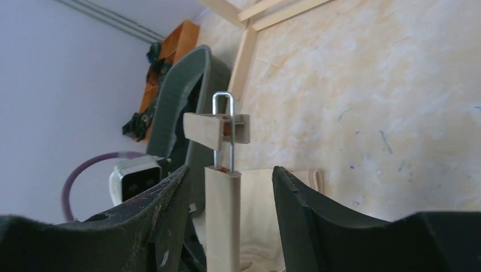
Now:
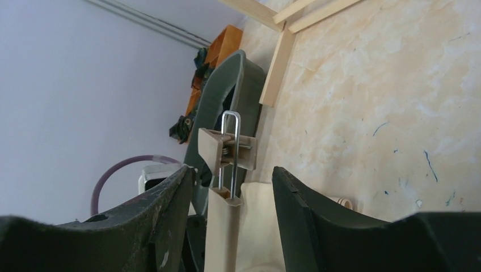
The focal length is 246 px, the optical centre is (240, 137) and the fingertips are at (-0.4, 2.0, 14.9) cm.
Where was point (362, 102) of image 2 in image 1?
[326, 93]
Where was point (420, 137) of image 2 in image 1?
[376, 120]
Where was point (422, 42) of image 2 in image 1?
[373, 42]
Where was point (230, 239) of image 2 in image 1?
[233, 210]
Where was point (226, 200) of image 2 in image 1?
[226, 173]
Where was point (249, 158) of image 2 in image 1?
[244, 133]
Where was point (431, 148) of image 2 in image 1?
[386, 127]
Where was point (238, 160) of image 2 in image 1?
[234, 136]
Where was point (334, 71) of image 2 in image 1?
[299, 66]
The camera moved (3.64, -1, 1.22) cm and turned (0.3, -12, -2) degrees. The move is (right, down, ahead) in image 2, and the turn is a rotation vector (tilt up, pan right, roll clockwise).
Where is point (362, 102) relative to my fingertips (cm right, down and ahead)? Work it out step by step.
Same point in image 1: (326, 93)
Lens distortion: small
Without the rotation = (326, 93) rotated by (-0.3, 12, 2) degrees = (391, 94)
Shift in x = 391 − 362 = 29 px
Pixels from centre = 391 − 240 = 151 px
Depth = (focal length × move right − pixels from centre × move ahead) / shift = (246 × 3.64 − 151 × 1.22) / 29 = (895.44 − 184.22) / 29 = 711.22 / 29 = 24.5 cm
Right of the camera = (x − centre x) × depth / focal length = (362 − 240) × 24.5 / 246 = 12.2 cm
Down from the camera = (y − centre y) × depth / focal length = (102 − 137) × 24.5 / 246 = -3.5 cm
From the fingertips = (right, down, depth) − fingertips = (12.2, -3.5, 24.5) − (-0.4, 2.0, 14.9) = (12.6, -5.5, 9.6) cm
Between the fingers? no
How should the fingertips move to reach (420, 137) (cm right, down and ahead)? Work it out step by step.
Same point in image 1: (376, 120)
Lens distortion: small
Without the rotation = (376, 120) rotated by (-0.3, 12, 2) degrees = (454, 125)
Shift in x = 454 − 420 = 34 px
Pixels from centre = 454 − 240 = 214 px
Depth = (focal length × move right − pixels from centre × move ahead) / shift = (246 × 3.64 − 214 × 1.22) / 34 = (895.44 − 261.08) / 34 = 634.36 / 34 = 18.7 cm
Right of the camera ≈ 13.9 cm
Down from the camera ≈ 0.0 cm
From the fingertips = (right, down, depth) − fingertips = (13.9, 0.0, 18.7) − (-0.4, 2.0, 14.9) = (14.3, -2.0, 3.8) cm
Between the fingers? no
